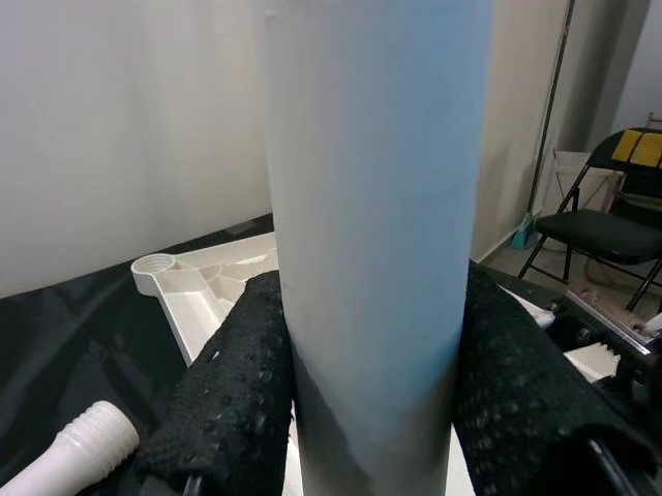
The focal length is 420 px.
**Question:** How much distance separates the camera from point x=456, y=268 (cm)?
**Answer:** 6.3

**Question:** delta depth point x=66, y=472 vs point x=461, y=309 (cm)?
**Answer:** 22.2

**Question:** Identify whichever of the loose leg seen at x=72, y=448 and point x=488, y=390 lies farther from the camera.
**Answer:** loose leg seen at x=72, y=448

**Question:** which of point x=112, y=448 and point x=320, y=443 does the camera see from farther away
**Answer:** point x=112, y=448

**Question:** I'm wondering how far point x=66, y=472 is from the loose leg seen at x=72, y=448. Measure in cm.
**Answer:** 1.5

**Question:** Point x=324, y=345 — depth (cm)?
**Answer:** 6.6

